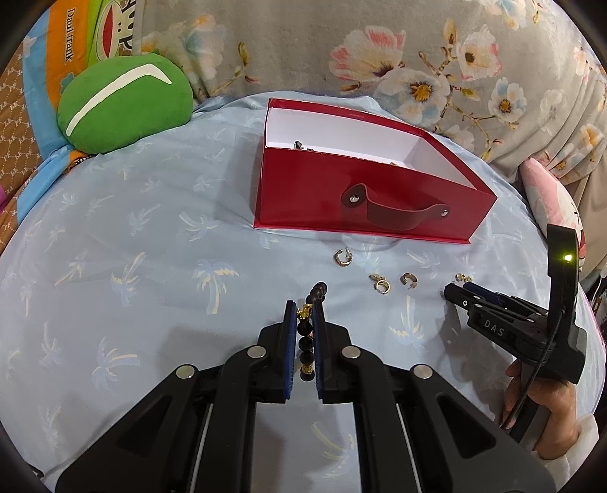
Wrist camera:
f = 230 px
Weighing the point at [123, 126] against the point at [465, 137] for camera distance, the nearer is the point at [123, 126].
Weighing the point at [258, 435] against the point at [217, 96] for camera distance, the nearer is the point at [258, 435].
Weighing the point at [301, 438] against the point at [172, 245] for camera distance, the nearer is the point at [301, 438].
Measured from the camera, the point at [327, 171] is 20.8 centimetres away.
